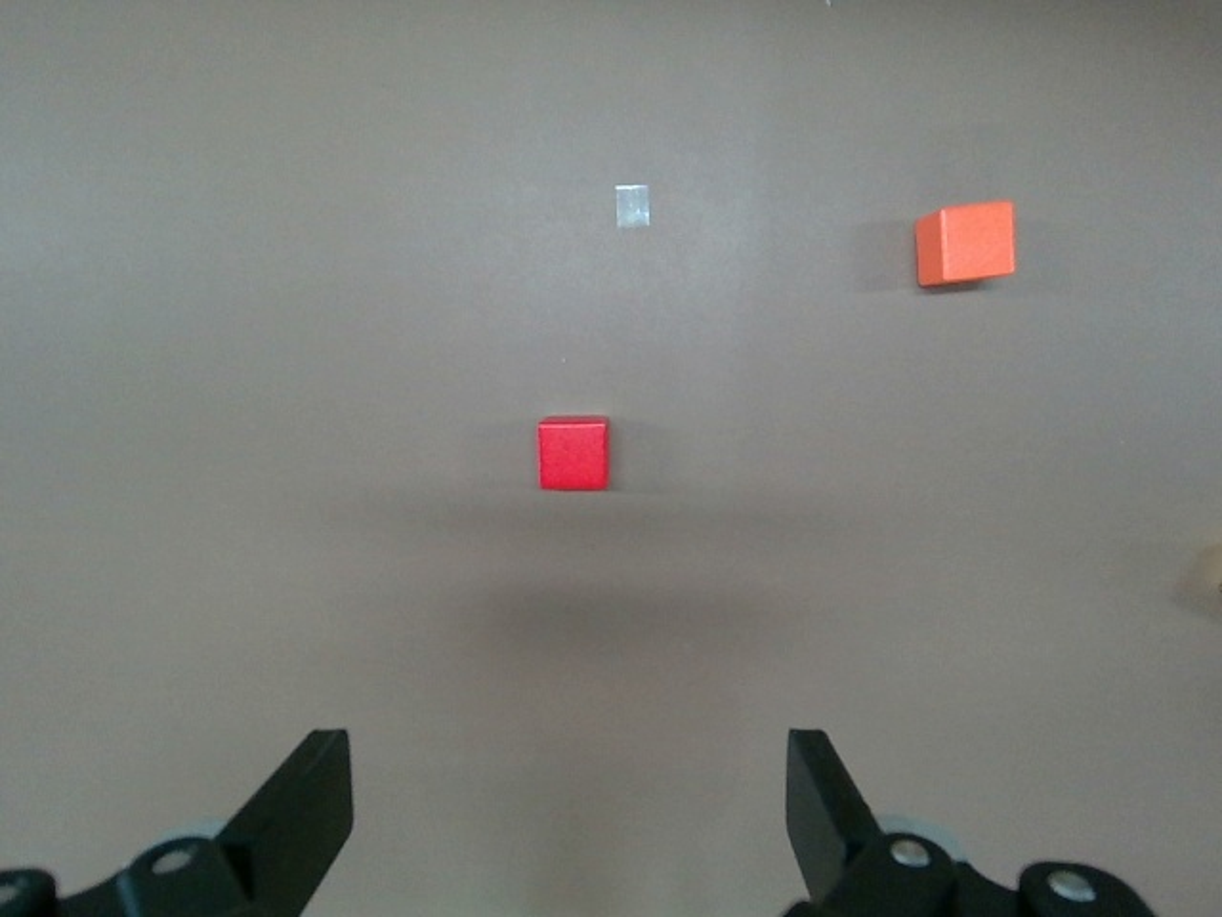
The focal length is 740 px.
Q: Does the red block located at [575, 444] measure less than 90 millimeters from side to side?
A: yes
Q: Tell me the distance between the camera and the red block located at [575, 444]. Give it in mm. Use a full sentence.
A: The red block located at [575, 444] sits 534 millimeters from the camera.
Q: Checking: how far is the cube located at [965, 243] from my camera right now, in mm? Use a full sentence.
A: Looking through the camera, the cube located at [965, 243] is about 510 millimeters away.
